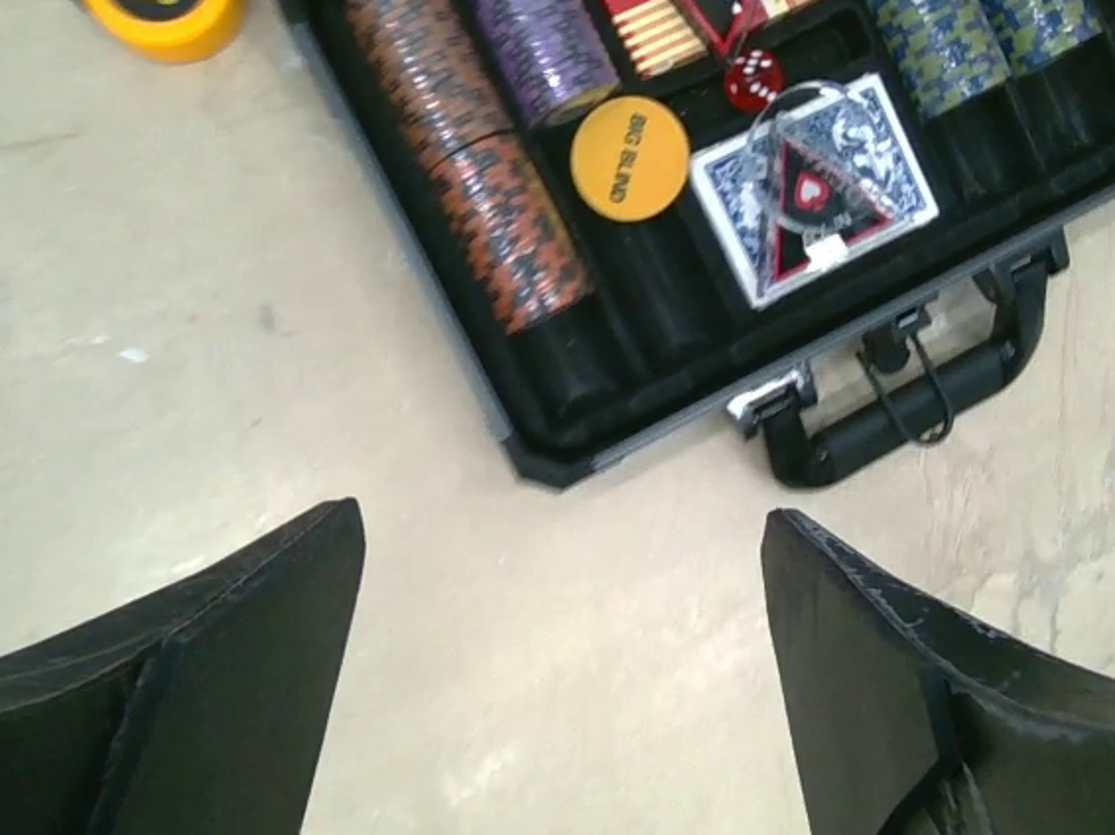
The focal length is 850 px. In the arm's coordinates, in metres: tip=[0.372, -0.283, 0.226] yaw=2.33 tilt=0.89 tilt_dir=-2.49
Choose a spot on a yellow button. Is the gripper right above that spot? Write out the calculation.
Yellow button: at (631, 150)
Going straight down, the gripper lands at: (522, 465)
Error right in the image ≈ 0.043 m
Error up in the image ≈ 0.123 m
Image right, in the arm's axes = (cos(yaw), sin(yaw)) = (cos(2.33), sin(2.33)) = (-0.688, 0.725)
Image up, in the arm's axes = (-sin(yaw), cos(yaw)) = (-0.725, -0.688)
Move = error right × image right + error up × image up = 0.043 × (-0.688, 0.725) + 0.123 × (-0.725, -0.688) = (-0.119, -0.053) m
New position = tip + move = (0.372, -0.283) + (-0.119, -0.053) = (0.253, -0.336) m
Distance to move = √((-0.119)² + (-0.053)²) = 0.130 m
Lined up (within 0.02 m)? 0.130 ≥ 0.02, so no
